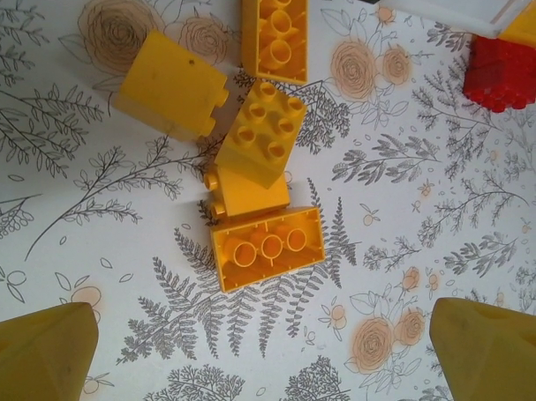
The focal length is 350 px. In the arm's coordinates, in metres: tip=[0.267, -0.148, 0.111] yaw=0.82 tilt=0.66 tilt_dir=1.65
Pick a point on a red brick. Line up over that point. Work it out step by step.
Red brick: pixel (502, 70)
Spot straight below the gripper: (174, 258)
Offset right in the picture: about 0.246 m
Offset up in the picture: about 0.127 m
Picture right, in the arm's axes = (cos(yaw), sin(yaw)) = (cos(0.82), sin(0.82)) = (0.682, 0.731)
Picture up, in the arm's axes = (-sin(yaw), cos(yaw)) = (-0.731, 0.682)
Move = offset right * picture right + offset up * picture up = 0.246 * (0.682, 0.731) + 0.127 * (-0.731, 0.682) = (0.075, 0.266) m
Goal = tip + move = (0.267, -0.148) + (0.075, 0.266) = (0.342, 0.118) m
Length of the move = sqrt(0.075^2 + 0.266^2) = 0.276 m
Lined up before moving (within 0.02 m)? 0.276 >= 0.02, so no
